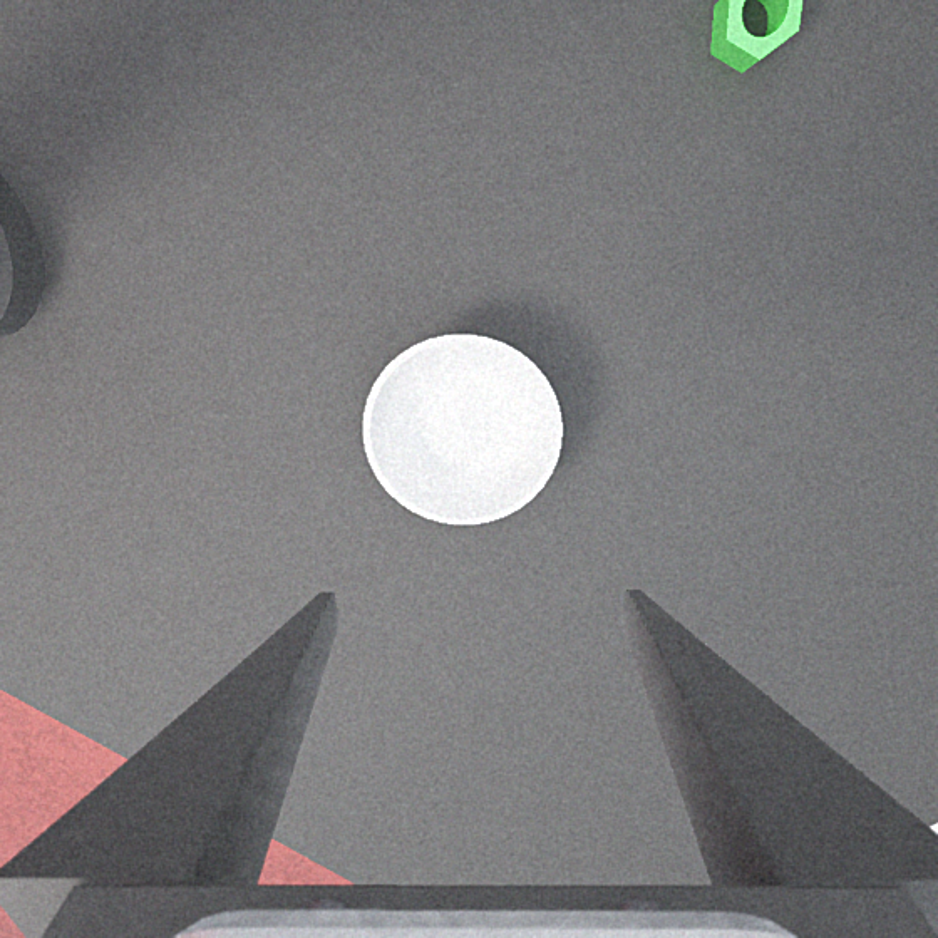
Input: The spot at pixel <702, 583> or the bowl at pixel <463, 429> — which is the hand nearer to?
1. the spot at pixel <702, 583>
2. the bowl
Output: 2
Input: Which is in closer range of the fingertips, the nut or the spot at pixel <344, 432>?
1. the nut
2. the spot at pixel <344, 432>
Output: 2
Input: Please find the distance between the spot at pixel <811, 327> and the gripper's fingertips.
1. 21.6 cm
2. 39.7 cm
3. 72.9 cm
Output: 1
